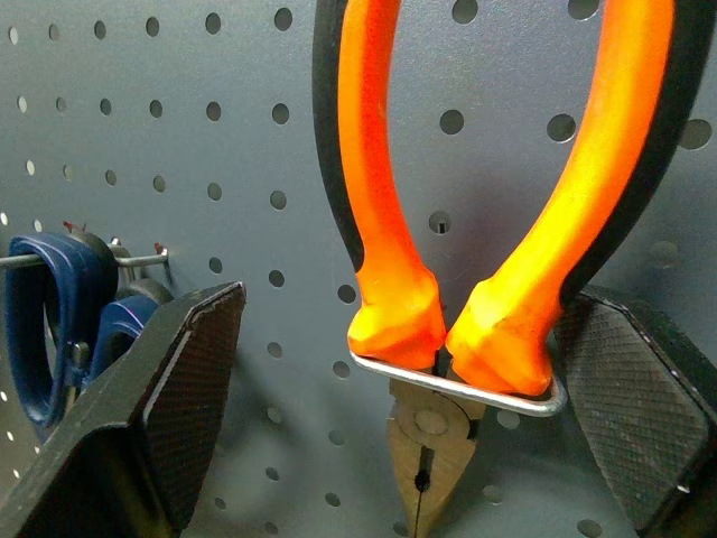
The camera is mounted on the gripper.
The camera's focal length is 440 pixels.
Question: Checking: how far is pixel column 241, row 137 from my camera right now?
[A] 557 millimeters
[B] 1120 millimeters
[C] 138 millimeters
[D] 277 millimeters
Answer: [C] 138 millimeters

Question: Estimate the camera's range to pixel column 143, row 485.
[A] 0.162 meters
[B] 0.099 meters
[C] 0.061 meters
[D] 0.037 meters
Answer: [C] 0.061 meters

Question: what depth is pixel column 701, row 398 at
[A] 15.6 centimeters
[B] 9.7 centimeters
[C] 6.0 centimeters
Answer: [C] 6.0 centimeters

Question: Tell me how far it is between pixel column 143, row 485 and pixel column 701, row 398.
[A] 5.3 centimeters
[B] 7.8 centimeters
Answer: [B] 7.8 centimeters

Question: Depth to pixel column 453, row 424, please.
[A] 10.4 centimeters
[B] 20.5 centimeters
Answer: [A] 10.4 centimeters

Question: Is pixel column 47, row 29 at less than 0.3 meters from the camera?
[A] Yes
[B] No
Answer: [A] Yes

